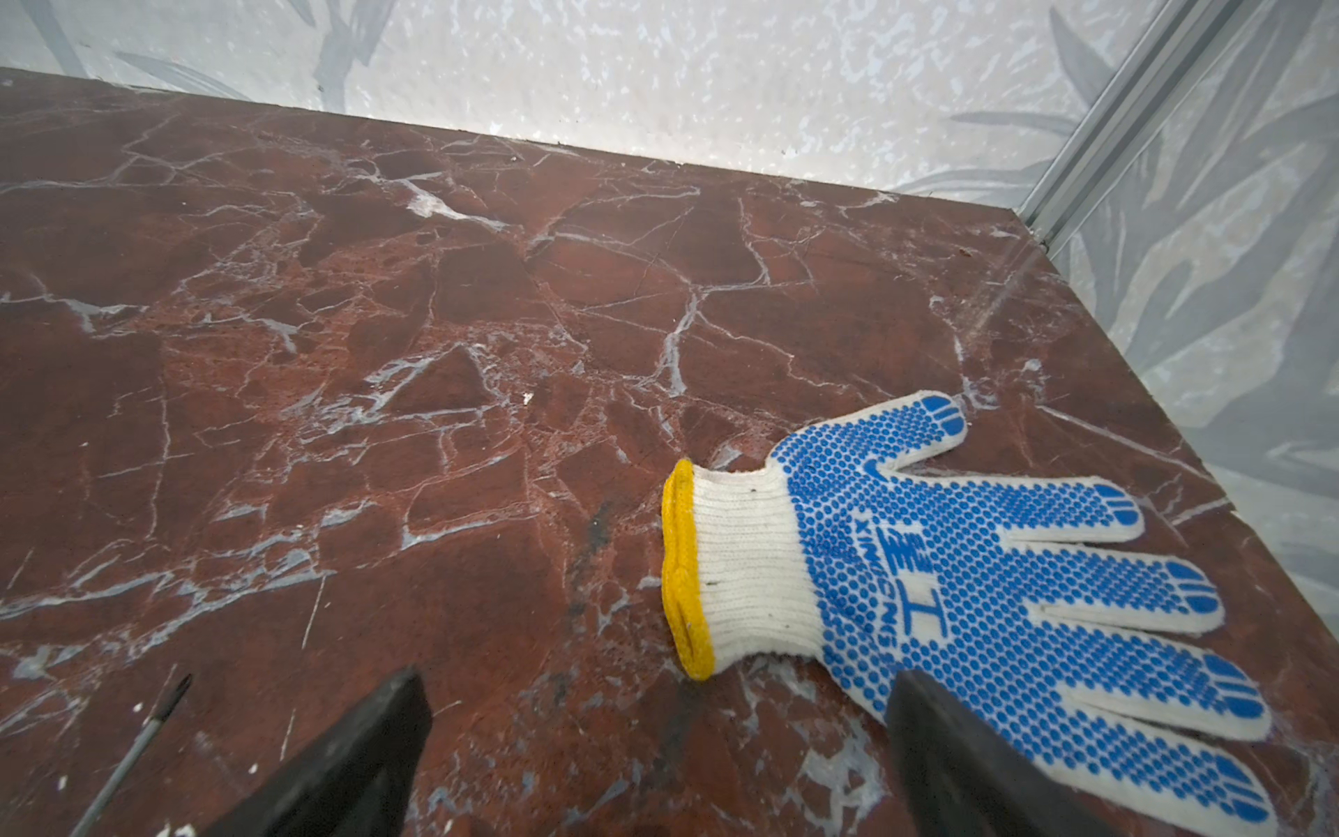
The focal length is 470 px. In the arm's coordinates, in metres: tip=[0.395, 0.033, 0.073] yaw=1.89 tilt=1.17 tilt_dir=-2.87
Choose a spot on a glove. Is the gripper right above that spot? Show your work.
Glove: at (834, 559)
Spot straight below the gripper: (627, 743)
Offset right in the picture ≈ 0.075 m
Offset up in the picture ≈ 0.053 m
Picture right, in the arm's axes = (cos(yaw), sin(yaw)) = (cos(1.89), sin(1.89)) = (-0.314, 0.949)
Picture up, in the arm's axes = (-sin(yaw), cos(yaw)) = (-0.949, -0.314)
Move = offset right × picture right + offset up × picture up = 0.075 × (-0.314, 0.949) + 0.053 × (-0.949, -0.314) = (-0.074, 0.055) m
Target = tip + move = (0.395, 0.033) + (-0.074, 0.055) = (0.321, 0.088) m
Distance to move = √((-0.074)² + 0.055²) = 0.092 m
Lined up (within 0.02 m)? 0.092 ≥ 0.02, so no
